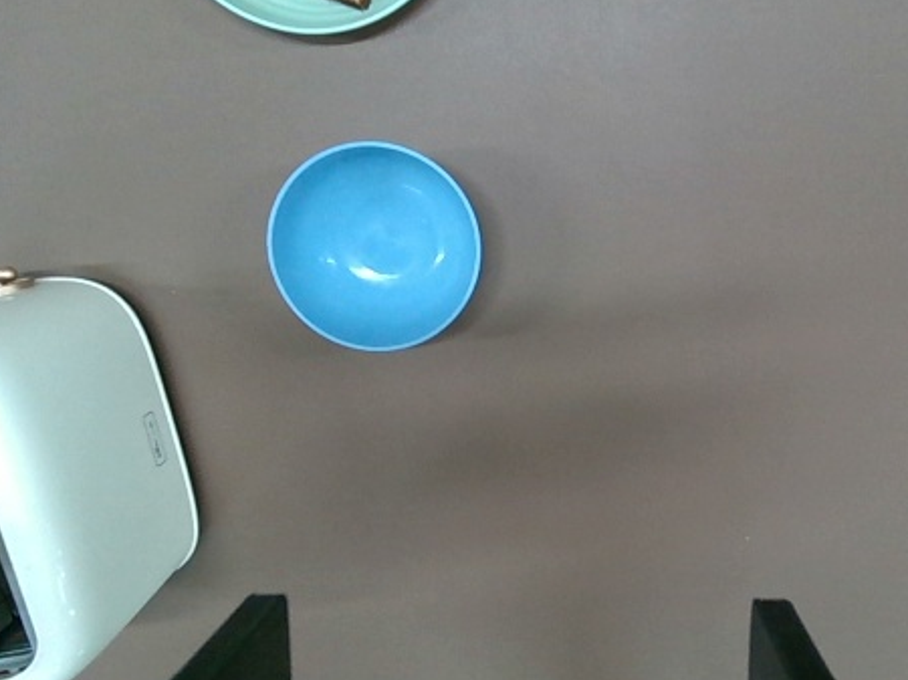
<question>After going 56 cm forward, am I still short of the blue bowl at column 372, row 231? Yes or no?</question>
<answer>no</answer>
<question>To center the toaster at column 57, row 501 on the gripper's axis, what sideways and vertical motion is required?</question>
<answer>Shift 27.2 cm left and 6.0 cm down.</answer>
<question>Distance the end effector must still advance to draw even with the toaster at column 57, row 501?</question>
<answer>Roughly 25.5 cm.</answer>
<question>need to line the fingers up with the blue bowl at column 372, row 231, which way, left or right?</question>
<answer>Left, no doubt.</answer>
